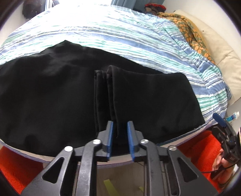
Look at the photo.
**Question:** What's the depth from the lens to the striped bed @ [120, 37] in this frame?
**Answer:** It's 313 millimeters away.

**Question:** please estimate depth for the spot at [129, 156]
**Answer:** Approximately 132 millimeters.

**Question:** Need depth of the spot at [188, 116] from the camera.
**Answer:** Estimated at 170 millimeters.

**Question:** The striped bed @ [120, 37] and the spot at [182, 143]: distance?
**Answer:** Somewhere around 416 millimeters.

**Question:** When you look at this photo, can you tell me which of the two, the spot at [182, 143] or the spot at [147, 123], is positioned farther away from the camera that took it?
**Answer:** The spot at [182, 143] sits farther back.

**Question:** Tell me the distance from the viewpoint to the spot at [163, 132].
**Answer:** Maybe 143 millimeters.

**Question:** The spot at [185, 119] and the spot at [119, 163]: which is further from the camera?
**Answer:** That would be the spot at [185, 119].

